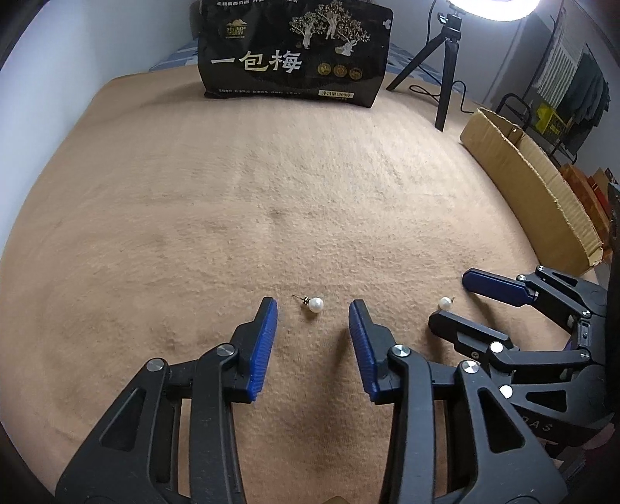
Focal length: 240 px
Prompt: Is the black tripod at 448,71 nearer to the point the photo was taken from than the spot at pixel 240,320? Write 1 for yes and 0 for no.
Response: 0

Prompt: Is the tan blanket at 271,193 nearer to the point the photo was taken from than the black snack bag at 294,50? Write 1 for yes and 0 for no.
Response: 1

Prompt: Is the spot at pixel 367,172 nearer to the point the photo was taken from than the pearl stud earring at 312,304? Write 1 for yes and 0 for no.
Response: 0

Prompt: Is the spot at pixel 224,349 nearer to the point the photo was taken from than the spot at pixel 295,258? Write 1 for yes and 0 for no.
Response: 1

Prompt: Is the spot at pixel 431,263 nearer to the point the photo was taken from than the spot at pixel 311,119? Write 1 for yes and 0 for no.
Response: 1

